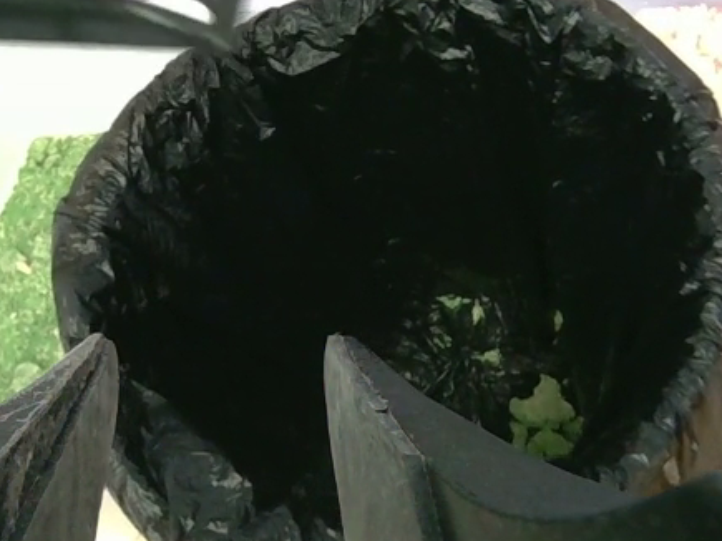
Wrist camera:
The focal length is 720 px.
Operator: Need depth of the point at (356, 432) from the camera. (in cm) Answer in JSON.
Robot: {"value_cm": 11.5}
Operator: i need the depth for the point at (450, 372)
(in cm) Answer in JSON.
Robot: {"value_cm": 49.7}
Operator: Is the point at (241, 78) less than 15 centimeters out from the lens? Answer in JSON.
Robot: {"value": false}
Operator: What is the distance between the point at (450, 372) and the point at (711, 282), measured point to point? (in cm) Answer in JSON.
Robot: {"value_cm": 28.6}
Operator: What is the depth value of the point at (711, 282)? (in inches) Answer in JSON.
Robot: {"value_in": 8.7}
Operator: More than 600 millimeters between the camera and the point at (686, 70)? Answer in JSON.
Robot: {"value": false}
